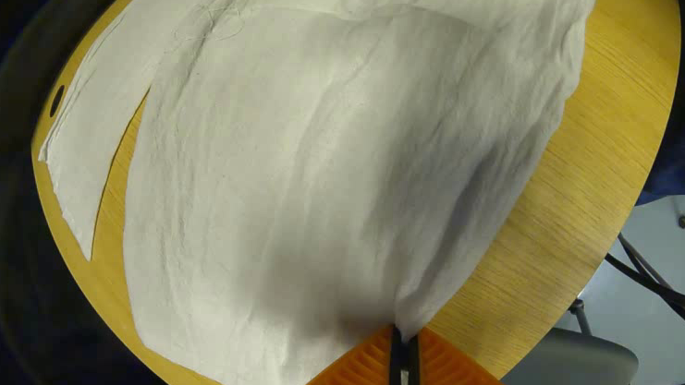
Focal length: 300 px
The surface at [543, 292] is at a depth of 12 cm.
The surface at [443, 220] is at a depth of 13 cm.
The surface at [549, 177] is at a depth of 11 cm.
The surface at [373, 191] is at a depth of 13 cm.
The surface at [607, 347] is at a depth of 26 cm.
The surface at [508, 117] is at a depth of 11 cm.
